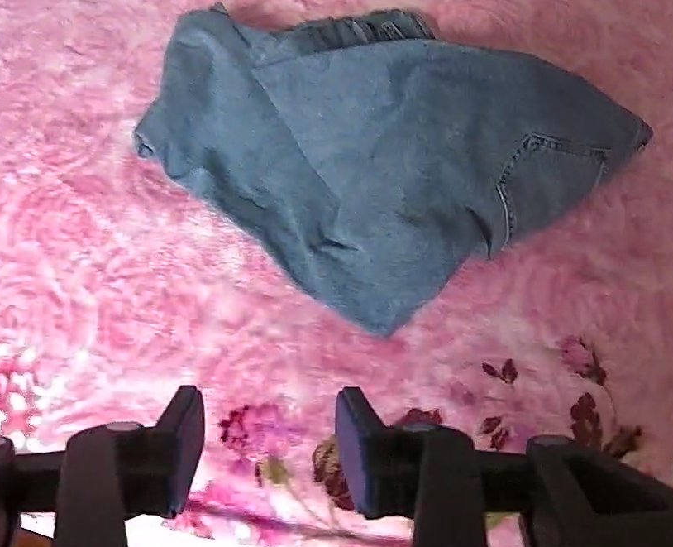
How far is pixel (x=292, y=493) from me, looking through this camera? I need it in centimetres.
43.7 cm

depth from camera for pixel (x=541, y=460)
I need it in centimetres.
9.0 cm

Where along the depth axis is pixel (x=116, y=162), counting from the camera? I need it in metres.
0.600 m

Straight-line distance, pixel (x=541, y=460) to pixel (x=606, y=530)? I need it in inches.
0.9 in

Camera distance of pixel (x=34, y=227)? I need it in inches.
21.9 in

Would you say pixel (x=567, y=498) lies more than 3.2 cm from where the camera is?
Yep

